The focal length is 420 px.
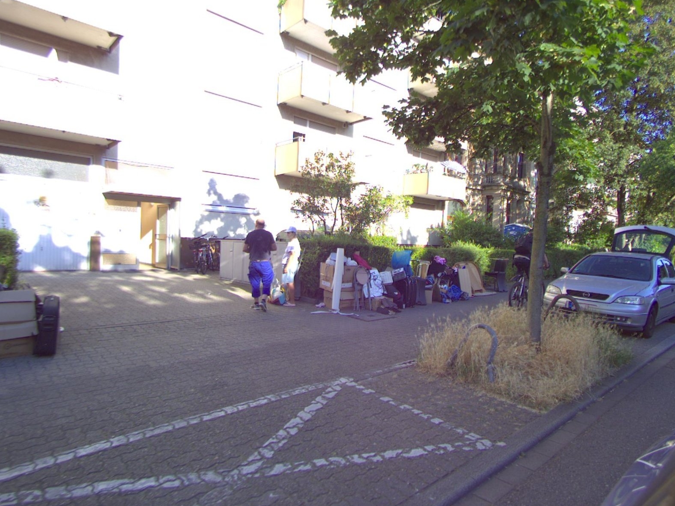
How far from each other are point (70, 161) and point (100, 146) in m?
0.92

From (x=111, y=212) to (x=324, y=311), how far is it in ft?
27.6

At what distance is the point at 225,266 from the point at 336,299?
477 centimetres

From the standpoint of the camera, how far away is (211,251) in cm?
1398

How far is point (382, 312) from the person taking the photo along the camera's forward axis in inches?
323

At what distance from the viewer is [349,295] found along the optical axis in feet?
27.8

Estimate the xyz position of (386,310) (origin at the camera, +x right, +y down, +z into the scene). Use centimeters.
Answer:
(95, 107, 830)

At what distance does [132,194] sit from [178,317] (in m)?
7.89

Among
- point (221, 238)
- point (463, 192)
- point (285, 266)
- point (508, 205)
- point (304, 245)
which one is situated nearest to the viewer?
point (285, 266)

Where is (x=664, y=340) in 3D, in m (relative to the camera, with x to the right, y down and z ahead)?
(5.35, 1.38, 7.34)

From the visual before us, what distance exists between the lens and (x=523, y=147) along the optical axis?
31869 millimetres

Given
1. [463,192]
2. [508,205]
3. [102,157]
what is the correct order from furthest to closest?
[508,205] > [463,192] > [102,157]

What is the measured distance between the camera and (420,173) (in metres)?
21.8

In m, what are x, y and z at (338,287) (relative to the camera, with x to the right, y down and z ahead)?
(0.02, 0.64, 8.13)

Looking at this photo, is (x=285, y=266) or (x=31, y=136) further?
(x=31, y=136)

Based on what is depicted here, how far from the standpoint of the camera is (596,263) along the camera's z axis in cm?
943

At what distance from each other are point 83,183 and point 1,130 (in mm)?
2279

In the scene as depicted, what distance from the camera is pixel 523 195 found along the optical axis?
95.8 feet

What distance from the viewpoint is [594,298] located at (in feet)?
25.3

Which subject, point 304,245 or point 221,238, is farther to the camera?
point 221,238

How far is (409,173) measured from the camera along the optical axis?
2223cm

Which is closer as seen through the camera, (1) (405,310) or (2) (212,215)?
(1) (405,310)

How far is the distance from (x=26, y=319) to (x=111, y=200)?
903 centimetres
